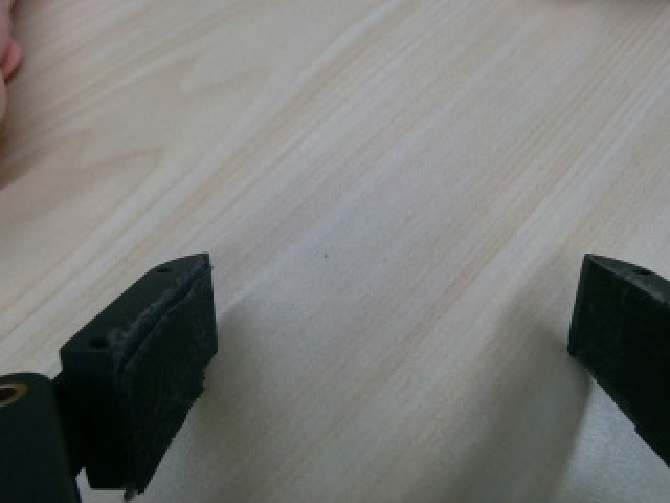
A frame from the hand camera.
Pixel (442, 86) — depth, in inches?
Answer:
5.4 inches
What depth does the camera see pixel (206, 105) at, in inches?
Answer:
5.4 inches
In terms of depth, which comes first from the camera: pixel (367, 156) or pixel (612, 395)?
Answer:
Pixel (612, 395)
